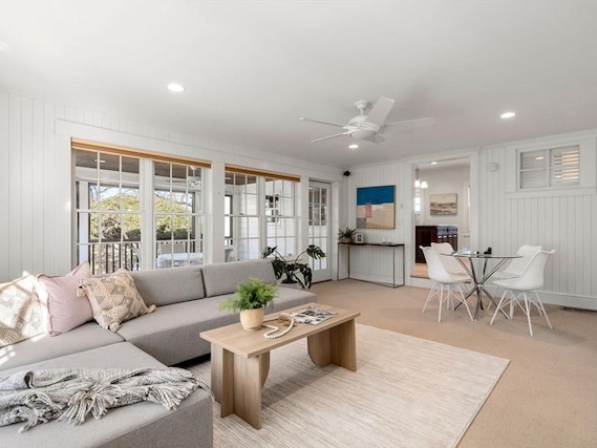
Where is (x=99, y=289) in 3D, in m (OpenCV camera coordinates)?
(-1.62, 0.53, 2.60)

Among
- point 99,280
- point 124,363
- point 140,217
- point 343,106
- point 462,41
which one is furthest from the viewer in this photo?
point 140,217

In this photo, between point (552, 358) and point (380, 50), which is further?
point (552, 358)

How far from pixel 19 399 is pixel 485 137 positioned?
5513 millimetres

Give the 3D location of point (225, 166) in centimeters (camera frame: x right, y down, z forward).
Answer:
(-113, -89, 491)

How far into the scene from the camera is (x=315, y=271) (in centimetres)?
662

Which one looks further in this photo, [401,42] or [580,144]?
[580,144]

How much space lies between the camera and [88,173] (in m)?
3.70

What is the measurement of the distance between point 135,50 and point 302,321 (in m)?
2.38

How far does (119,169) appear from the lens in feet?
12.9

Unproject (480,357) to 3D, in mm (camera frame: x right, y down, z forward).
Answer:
(1630, 1196, 2851)

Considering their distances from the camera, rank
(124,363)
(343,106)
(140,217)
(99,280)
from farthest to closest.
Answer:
(140,217), (343,106), (99,280), (124,363)

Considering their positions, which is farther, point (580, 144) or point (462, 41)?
point (580, 144)

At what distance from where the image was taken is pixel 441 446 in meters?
1.73

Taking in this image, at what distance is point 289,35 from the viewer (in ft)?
7.15

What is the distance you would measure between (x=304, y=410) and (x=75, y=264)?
3.03m

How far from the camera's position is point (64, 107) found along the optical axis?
339 cm

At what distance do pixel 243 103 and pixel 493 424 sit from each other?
133 inches

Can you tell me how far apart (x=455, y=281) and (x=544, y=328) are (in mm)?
1007

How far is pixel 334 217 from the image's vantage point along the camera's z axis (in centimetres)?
705

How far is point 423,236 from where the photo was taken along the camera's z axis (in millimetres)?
8662

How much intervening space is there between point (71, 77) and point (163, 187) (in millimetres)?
1720

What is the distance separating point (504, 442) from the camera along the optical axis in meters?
1.76
